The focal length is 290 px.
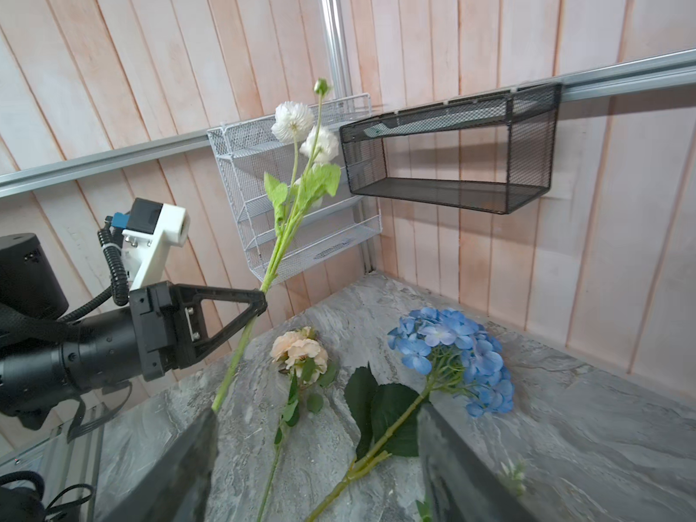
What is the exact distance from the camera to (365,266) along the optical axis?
0.915 meters

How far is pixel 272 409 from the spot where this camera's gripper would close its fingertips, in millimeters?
464

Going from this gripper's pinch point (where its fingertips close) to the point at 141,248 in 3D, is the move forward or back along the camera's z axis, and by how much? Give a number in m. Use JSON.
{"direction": "forward", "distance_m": 0.144}

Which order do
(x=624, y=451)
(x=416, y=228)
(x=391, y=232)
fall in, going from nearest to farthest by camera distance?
(x=624, y=451)
(x=416, y=228)
(x=391, y=232)

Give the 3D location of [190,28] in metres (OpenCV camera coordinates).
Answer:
(-0.303, -0.420, 0.522)

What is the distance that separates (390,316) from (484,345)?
26.9 centimetres

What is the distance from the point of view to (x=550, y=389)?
0.465 m

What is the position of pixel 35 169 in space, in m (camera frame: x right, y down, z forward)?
(-0.503, -0.139, 0.410)

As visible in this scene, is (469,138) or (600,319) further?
(469,138)

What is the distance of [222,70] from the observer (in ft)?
1.868

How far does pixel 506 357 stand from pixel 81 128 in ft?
2.684

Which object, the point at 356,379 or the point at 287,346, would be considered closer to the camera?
the point at 356,379

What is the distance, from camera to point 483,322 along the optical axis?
0.605 metres

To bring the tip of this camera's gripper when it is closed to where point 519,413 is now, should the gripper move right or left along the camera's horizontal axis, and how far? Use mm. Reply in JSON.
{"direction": "right", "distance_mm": 247}

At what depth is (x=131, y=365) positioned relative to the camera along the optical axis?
0.693 feet

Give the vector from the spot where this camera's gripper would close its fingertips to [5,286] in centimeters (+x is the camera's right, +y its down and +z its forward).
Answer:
(-21.7, -3.3, 7.5)

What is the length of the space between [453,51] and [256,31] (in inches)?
15.71

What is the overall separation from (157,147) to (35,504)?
0.503 meters

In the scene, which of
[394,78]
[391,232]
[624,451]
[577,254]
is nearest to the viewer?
[624,451]

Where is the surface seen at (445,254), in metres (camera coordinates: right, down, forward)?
(0.216, -0.015, 0.691)

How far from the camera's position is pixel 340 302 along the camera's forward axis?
2.456 feet

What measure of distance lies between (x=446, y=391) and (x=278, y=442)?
0.846ft

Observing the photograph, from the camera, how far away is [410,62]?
1.931ft

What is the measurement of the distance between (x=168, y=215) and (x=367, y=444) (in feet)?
1.175

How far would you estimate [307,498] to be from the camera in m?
0.374

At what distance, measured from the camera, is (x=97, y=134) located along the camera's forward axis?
0.471 meters

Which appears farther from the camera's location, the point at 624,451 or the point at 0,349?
the point at 624,451
